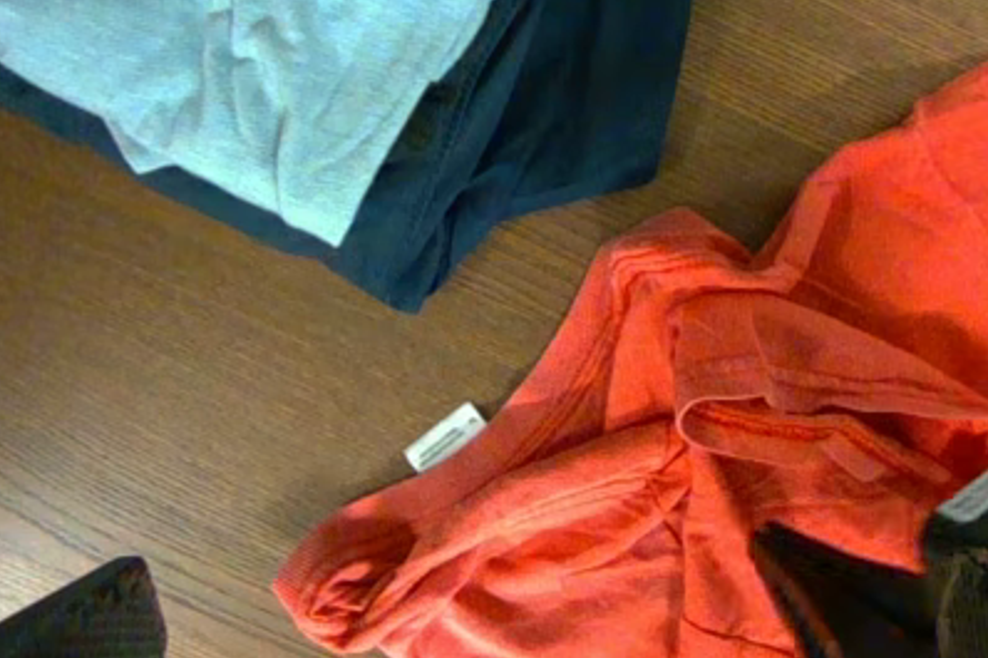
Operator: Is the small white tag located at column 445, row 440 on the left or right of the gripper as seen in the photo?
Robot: left
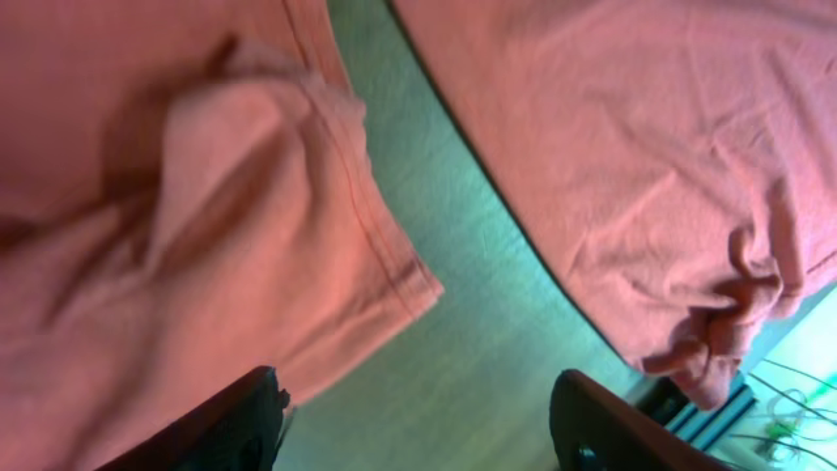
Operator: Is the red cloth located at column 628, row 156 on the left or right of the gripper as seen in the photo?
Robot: right
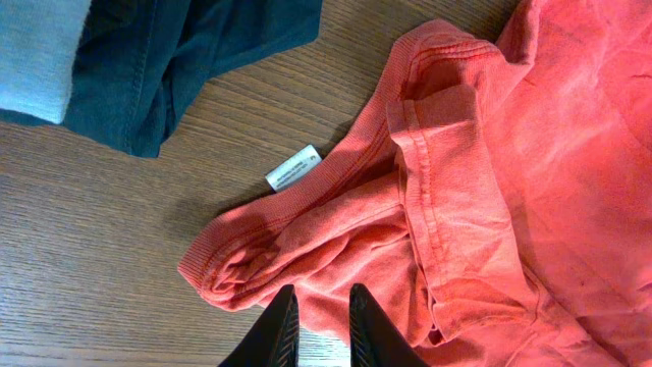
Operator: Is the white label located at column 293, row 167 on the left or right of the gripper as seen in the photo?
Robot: left
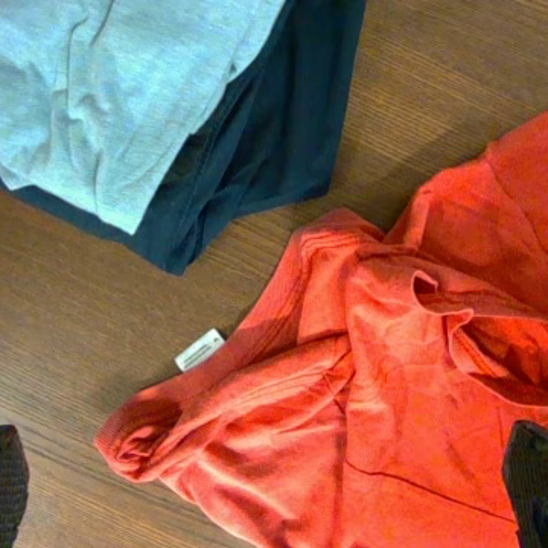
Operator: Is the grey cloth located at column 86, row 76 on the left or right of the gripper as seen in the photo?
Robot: left
